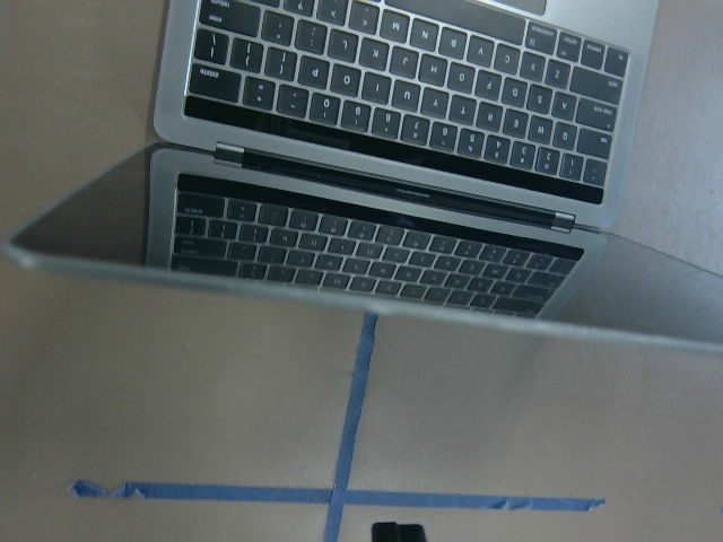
The distance from the camera to the spot at pixel (228, 75) is 28.9 cm.
Measured from the camera, the closer of the spot at pixel (554, 386) and the spot at pixel (41, 201) is the spot at pixel (41, 201).
From the lens, the spot at pixel (253, 507) is about 33.1 cm away.
Depth-wise, of the spot at pixel (443, 256) and the spot at pixel (630, 227), the nearer is the spot at pixel (443, 256).
The Euclidean distance from the spot at pixel (443, 256) to the spot at pixel (228, 75) measures 17.2 cm.
The depth of the spot at pixel (546, 59) is 34.0 cm.
